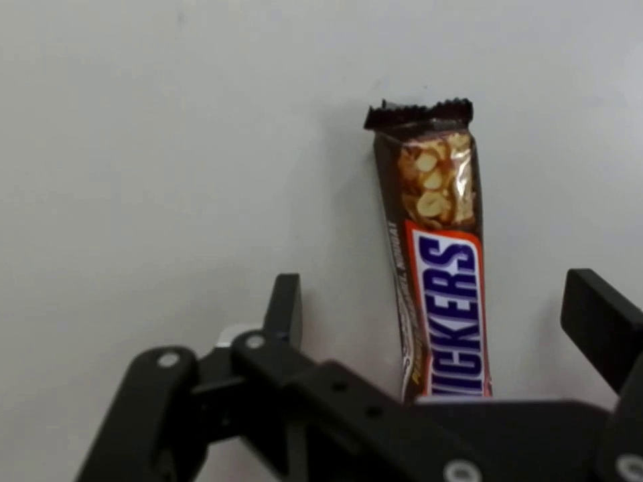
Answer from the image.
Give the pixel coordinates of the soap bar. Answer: Not in view
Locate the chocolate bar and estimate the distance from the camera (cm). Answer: (445, 282), 15.1 centimeters
